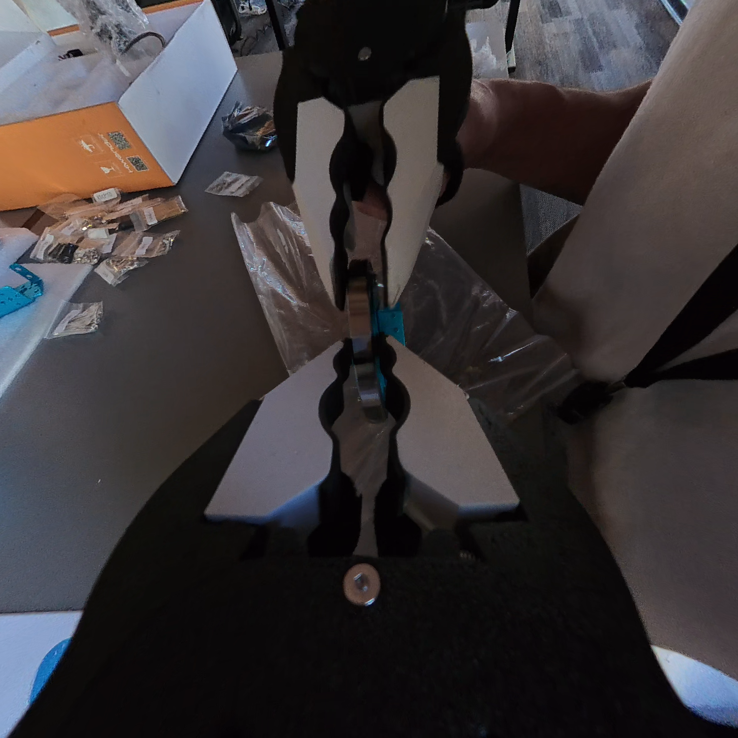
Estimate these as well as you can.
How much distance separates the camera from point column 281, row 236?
around 31.3 cm
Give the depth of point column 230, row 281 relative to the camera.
around 29.4 cm
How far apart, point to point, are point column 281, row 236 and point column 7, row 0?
around 65.1 cm
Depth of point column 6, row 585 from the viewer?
around 19.6 cm
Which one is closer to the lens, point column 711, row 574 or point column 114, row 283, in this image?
point column 711, row 574
